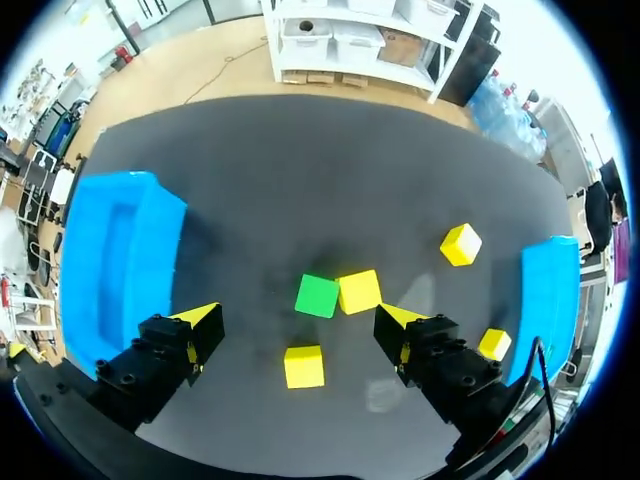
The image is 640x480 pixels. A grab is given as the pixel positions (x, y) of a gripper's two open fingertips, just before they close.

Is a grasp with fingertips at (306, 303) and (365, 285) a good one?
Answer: No

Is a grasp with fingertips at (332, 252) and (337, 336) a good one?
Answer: Yes

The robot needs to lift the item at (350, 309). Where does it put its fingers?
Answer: [[335, 264], [337, 324]]

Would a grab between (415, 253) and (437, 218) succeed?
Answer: No

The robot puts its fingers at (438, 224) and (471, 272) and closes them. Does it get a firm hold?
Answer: Yes

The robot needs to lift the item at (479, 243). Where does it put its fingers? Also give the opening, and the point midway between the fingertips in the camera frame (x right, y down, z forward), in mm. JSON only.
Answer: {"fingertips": [[443, 208], [466, 286]], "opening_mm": 86, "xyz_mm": [153, 14, 177]}

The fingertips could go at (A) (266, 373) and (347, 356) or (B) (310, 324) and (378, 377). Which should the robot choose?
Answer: A

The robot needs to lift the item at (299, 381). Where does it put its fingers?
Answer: [[276, 363], [334, 360]]

